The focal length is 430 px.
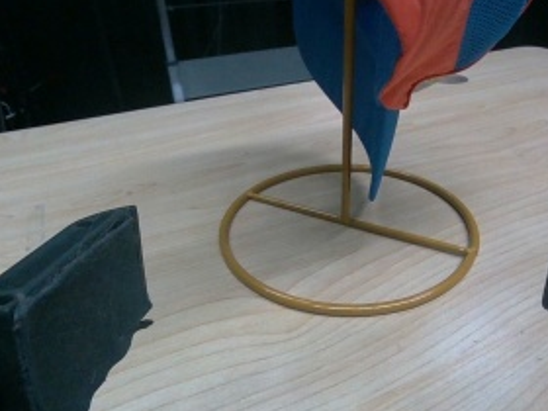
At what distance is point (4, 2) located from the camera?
5.128ft

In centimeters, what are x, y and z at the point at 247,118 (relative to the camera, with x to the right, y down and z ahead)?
(-2.7, -9.2, 45.6)

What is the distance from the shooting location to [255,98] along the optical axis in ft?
1.678

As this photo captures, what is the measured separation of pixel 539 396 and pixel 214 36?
189.2 cm

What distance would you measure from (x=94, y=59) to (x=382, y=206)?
152.1 centimetres

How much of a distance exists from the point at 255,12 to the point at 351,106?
72.15 inches

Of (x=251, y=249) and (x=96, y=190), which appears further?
(x=96, y=190)

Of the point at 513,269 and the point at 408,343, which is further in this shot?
the point at 513,269

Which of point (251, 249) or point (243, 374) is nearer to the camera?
point (243, 374)

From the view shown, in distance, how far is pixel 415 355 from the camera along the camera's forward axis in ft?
0.593

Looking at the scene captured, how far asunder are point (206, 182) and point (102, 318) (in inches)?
10.29

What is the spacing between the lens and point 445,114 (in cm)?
42.9

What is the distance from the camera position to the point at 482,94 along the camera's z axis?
47.4cm

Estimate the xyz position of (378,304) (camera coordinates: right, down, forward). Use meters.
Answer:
(0.051, 0.048, 0.204)

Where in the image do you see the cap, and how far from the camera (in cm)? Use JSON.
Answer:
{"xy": [437, 26], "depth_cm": 17.8}

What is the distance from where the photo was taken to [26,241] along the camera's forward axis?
283mm

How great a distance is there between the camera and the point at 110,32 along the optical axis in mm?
1551

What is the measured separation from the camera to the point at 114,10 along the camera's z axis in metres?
1.531
